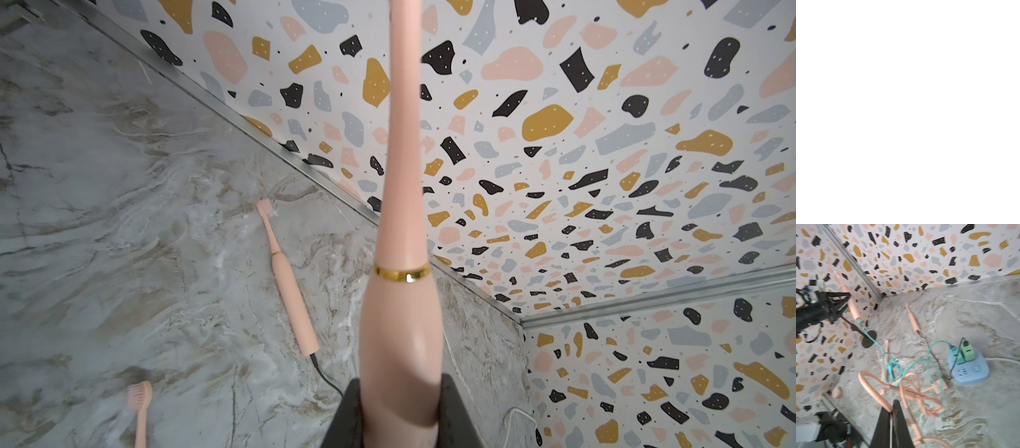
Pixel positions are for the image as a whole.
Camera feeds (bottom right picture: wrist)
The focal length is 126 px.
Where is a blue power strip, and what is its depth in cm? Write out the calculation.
Pixel: (969, 373)
Opposite edges: (957, 383), (985, 359)
Apparent span = √((985 - 957)² + (383 - 359)²) = 37 px
Real span ≈ 10.2 cm
Distance = focal length · real span / apparent span = 126 · 10.2 / 37 = 34.7 cm
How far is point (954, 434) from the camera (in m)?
0.34
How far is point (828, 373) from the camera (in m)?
0.78
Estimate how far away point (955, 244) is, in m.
0.51
